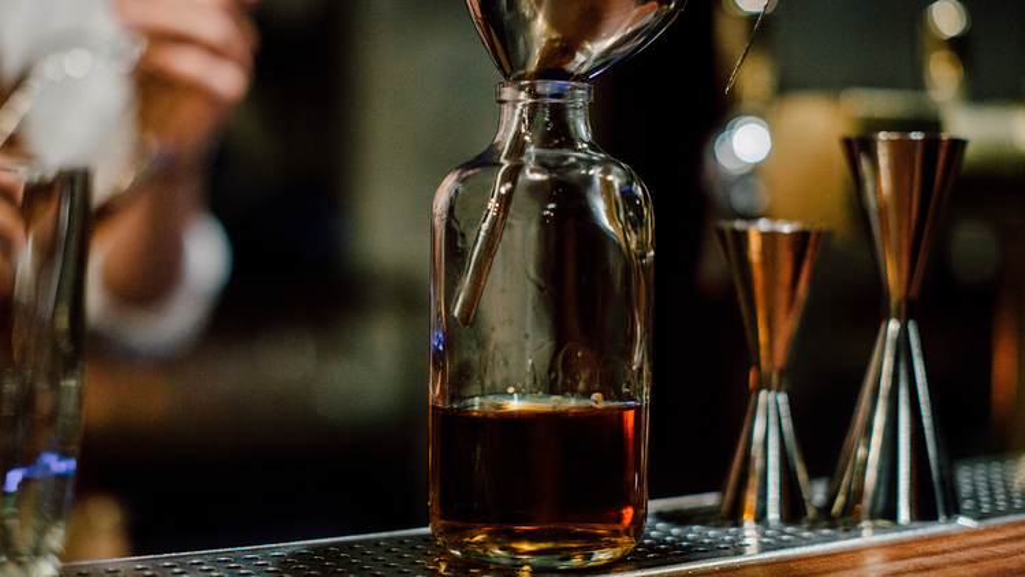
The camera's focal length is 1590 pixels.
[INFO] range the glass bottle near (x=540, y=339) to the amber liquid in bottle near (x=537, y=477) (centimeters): 5.1
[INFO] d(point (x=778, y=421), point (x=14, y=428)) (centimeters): 29.5
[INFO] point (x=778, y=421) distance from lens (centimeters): 63.9
